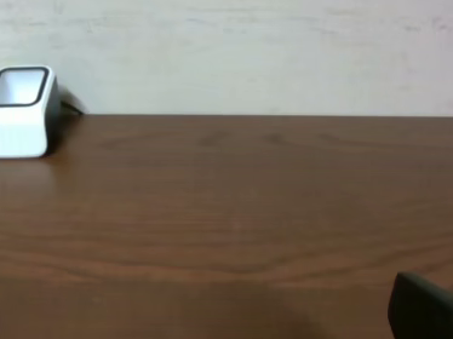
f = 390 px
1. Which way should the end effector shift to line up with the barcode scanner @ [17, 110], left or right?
The answer is left.
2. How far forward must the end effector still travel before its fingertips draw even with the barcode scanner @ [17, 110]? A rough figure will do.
Close to 16in.
